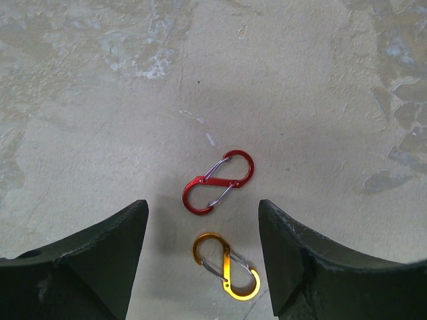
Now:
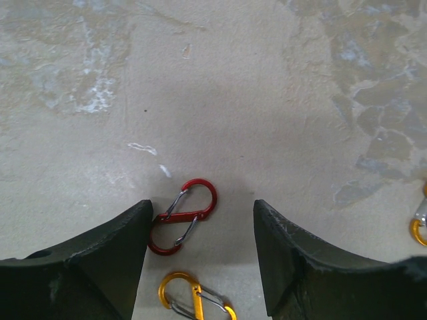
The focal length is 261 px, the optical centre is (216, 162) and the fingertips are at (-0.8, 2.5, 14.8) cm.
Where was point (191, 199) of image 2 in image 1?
[229, 167]
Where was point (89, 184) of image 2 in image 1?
[140, 143]
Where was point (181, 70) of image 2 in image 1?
[235, 48]
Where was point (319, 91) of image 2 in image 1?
[361, 81]
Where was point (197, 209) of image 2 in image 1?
[234, 178]
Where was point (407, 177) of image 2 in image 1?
out of view
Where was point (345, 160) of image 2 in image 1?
[378, 149]
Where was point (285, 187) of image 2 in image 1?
[318, 167]
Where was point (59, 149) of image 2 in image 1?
[117, 108]
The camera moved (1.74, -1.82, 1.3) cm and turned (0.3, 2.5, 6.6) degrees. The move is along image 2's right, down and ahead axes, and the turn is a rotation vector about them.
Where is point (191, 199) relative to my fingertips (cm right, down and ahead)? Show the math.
Match in image 1: (229, 167)
Lens distortion: small
Corrected for the turn = (229, 167) rotated by (-0.3, -2.5, -6.6) degrees = (218, 167)
Disparity in y = 167 - 199 = -32 px
Pixels from centre = 167 - 162 = 5 px
Depth = (focal length · move down - pixels from centre · move ahead) / disparity = (261 · (-1.82) - 5 · 1.3) / (-32) = (-475.02 - 6.5) / (-32) = -481.52 / (-32) = 15.0 cm
Right of the camera = (x - centre x) · depth / focal length = (191 - 216) · 15.0 / 261 = -1.4 cm
Down from the camera = (y - centre y) · depth / focal length = (199 - 162) · 15.0 / 261 = 2.1 cm
From the fingertips = (right, down, depth) - fingertips = (-1.4, 2.1, 15.0) - (-0.8, 2.5, 14.8) = (-0.6, -0.4, 0.2) cm
Between the fingers? yes
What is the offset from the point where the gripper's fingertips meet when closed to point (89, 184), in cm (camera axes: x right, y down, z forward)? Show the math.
Match in image 1: (140, 143)
Lens distortion: small
Corrected for the turn = (140, 143) rotated by (-0.3, -2.5, -6.6) degrees = (126, 154)
Disparity in x = 126 - 89 = 37 px
Pixels from centre = 126 - 216 = -90 px
Depth = (focal length · move right - pixels from centre · move ahead) / disparity = (261 · 1.74 - (-90) · 1.3) / 37 = (454.14 - (-117)) / 37 = 571.14 / 37 = 15.4 cm
Right of the camera = (x - centre x) · depth / focal length = (89 - 216) · 15.4 / 261 = -7.5 cm
Down from the camera = (y - centre y) · depth / focal length = (184 - 162) · 15.4 / 261 = 1.3 cm
From the fingertips = (right, down, depth) - fingertips = (-7.5, 1.3, 15.4) - (-0.8, 2.5, 14.8) = (-6.7, -1.2, 0.6) cm
Between the fingers? no
